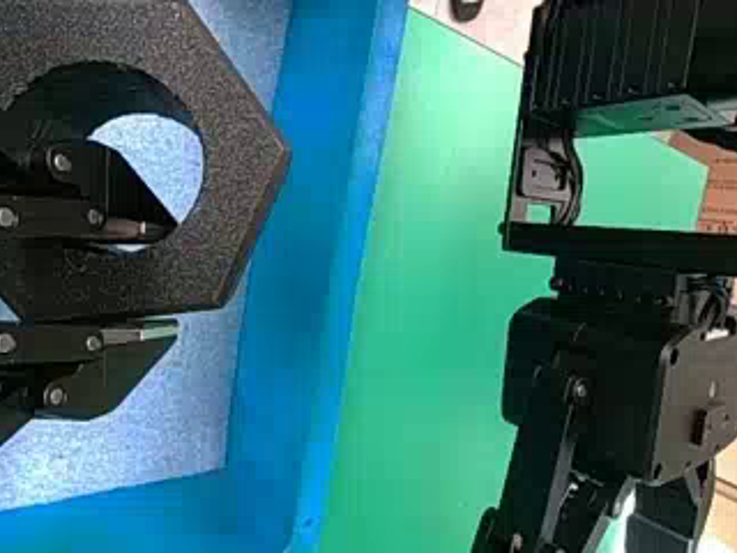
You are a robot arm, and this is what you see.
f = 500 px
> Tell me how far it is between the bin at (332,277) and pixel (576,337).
About 13.8 cm
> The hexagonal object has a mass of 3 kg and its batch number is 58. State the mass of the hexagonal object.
The hexagonal object has a mass of 3 kg.
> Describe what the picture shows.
A robot gripper holds a dark, speckled hexagonal nut-shaped object over a blue-walled container, with black robotic equipment and a green surface to the right.
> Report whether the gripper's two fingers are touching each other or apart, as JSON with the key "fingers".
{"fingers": "apart"}
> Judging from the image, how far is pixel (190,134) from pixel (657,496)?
About 30.4 cm
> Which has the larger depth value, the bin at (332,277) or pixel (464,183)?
Pixel (464,183)
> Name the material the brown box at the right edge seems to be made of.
Cardboard
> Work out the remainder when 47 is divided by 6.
5
